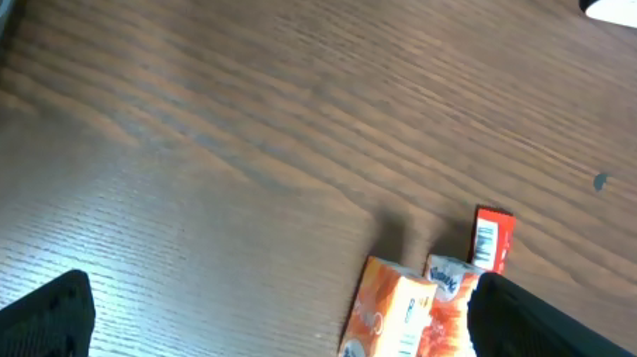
Distance from the fingertips to the orange packets at pixel (388, 318): 18.8 centimetres.
